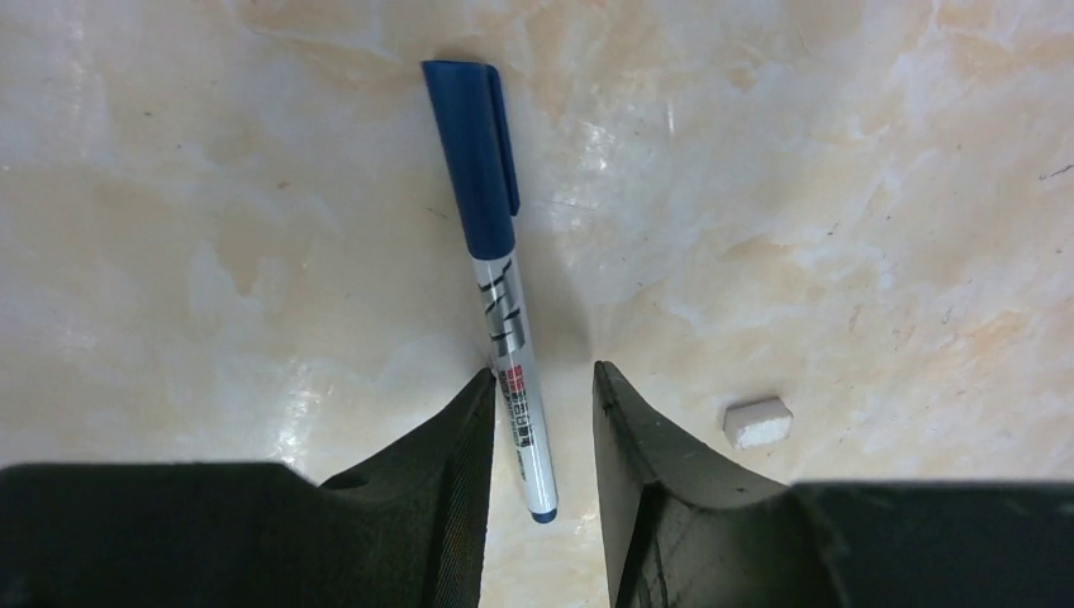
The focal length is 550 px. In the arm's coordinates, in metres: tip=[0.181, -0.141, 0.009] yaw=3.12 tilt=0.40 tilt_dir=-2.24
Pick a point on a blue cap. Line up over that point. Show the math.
Blue cap: at (460, 81)
Where the gripper would land: (544, 370)
Offset right in the picture ≈ -0.018 m
Offset up in the picture ≈ 0.077 m
Picture right, in the arm's axes = (cos(yaw), sin(yaw)) = (cos(3.12), sin(3.12)) = (-1.000, 0.022)
Picture up, in the arm's axes = (-sin(yaw), cos(yaw)) = (-0.022, -1.000)
Move = offset right × picture right + offset up × picture up = -0.018 × (-1.000, 0.022) + 0.077 × (-0.022, -1.000) = (0.016, -0.077) m
Target = tip + move = (0.181, -0.141) + (0.016, -0.077) = (0.197, -0.218) m
Distance to move = √(0.016² + (-0.077)²) = 0.079 m
Already lined up (within 0.02 m)? 0.079 ≥ 0.02, so no
